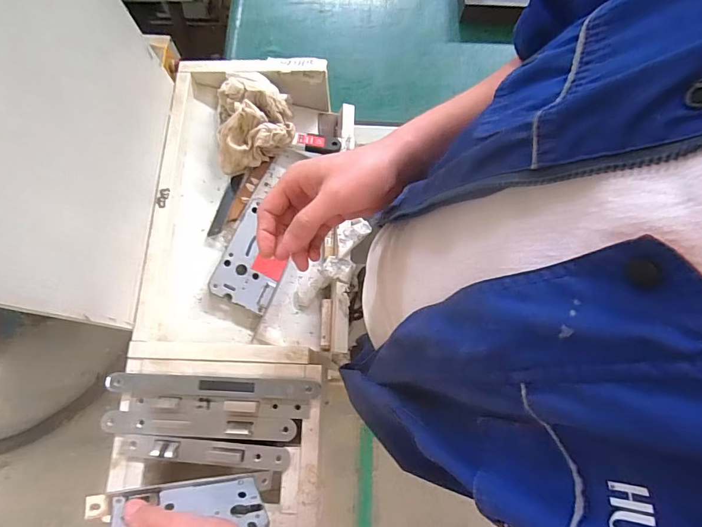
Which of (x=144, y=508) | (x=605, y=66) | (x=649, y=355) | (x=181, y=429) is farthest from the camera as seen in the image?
(x=181, y=429)

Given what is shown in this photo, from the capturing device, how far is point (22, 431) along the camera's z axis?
147.6cm

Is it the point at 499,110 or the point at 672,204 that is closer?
the point at 672,204

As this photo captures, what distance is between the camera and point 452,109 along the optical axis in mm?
367

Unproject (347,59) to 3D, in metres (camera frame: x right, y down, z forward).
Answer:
(-0.011, -0.439, 0.872)

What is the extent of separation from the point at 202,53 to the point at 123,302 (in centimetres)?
207.9

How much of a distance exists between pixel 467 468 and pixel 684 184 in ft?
0.637

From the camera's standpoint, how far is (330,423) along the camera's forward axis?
1.576 meters

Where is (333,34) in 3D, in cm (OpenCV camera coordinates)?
(-4.1, -50.2, 88.8)

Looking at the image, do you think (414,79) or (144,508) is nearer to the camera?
(144,508)

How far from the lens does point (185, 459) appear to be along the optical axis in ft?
1.340

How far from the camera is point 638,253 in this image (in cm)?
18.2

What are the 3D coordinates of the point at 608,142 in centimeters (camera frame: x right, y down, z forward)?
(12.4, -5.8, 20.2)

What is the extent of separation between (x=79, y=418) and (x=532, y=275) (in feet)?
6.065

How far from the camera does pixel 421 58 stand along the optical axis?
2.894ft

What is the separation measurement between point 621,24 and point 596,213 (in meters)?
0.108

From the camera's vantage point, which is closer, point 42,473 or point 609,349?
point 609,349

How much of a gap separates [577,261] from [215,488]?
375 millimetres

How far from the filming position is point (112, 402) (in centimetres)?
155.9

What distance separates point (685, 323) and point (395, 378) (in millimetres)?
222

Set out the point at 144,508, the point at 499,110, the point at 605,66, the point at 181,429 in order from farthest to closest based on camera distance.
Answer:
the point at 181,429, the point at 144,508, the point at 499,110, the point at 605,66

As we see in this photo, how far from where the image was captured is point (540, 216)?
0.766 ft

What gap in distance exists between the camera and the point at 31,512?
142.9cm
